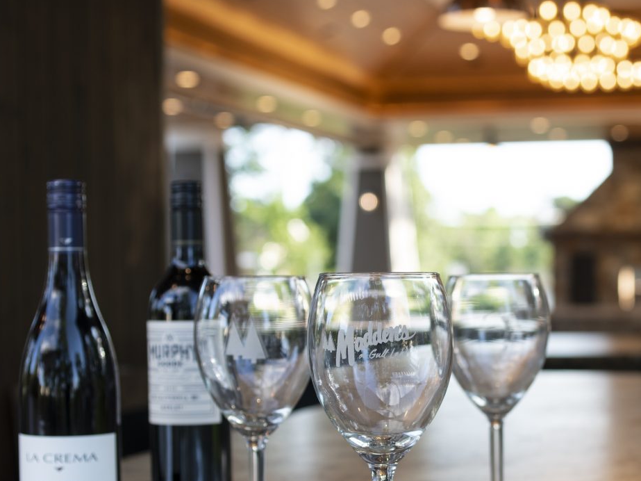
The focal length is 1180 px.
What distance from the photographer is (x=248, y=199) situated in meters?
26.7

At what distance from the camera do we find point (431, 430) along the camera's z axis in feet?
5.57

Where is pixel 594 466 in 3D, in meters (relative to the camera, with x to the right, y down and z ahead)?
(0.32, 0.26, 1.34)

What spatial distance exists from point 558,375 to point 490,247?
67.4 feet

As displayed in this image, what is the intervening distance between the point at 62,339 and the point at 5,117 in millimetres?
2018

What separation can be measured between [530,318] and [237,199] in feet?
83.5

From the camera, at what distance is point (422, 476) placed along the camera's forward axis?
130 cm

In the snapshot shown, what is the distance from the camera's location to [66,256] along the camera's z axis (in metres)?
1.05

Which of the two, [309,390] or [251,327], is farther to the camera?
[309,390]

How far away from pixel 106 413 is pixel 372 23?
35.2ft

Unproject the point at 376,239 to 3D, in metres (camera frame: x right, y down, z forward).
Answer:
(0.74, -0.01, 15.64)

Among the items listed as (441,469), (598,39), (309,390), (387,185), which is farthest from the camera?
(387,185)

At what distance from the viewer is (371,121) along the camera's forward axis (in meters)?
13.7

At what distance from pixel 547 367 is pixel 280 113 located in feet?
30.7

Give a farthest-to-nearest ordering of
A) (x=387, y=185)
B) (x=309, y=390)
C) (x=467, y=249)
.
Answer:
(x=467, y=249) > (x=387, y=185) > (x=309, y=390)

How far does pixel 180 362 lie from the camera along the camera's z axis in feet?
3.43

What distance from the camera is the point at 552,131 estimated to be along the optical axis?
557 inches

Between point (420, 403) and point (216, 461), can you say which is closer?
point (420, 403)

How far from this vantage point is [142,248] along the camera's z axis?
3504mm

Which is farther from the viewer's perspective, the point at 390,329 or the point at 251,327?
the point at 251,327

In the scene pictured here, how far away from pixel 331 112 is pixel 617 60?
5.35 metres

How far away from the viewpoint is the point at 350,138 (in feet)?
48.5

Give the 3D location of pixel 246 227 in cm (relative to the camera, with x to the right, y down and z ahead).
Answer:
(-163, -29, 2669)
